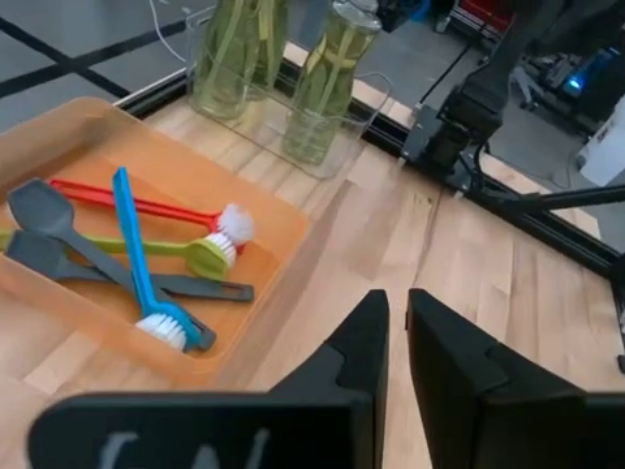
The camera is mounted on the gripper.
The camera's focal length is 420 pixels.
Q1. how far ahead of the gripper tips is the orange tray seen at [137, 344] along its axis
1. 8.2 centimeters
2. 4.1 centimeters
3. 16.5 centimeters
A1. 3. 16.5 centimeters

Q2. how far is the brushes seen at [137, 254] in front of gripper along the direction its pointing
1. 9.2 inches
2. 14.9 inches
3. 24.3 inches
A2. 1. 9.2 inches

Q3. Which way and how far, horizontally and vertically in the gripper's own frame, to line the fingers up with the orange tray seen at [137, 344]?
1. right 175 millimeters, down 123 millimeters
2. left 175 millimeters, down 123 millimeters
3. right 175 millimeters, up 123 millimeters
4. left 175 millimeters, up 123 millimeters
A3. 2. left 175 millimeters, down 123 millimeters

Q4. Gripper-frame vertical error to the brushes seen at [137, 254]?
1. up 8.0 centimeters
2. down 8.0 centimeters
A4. 2. down 8.0 centimeters

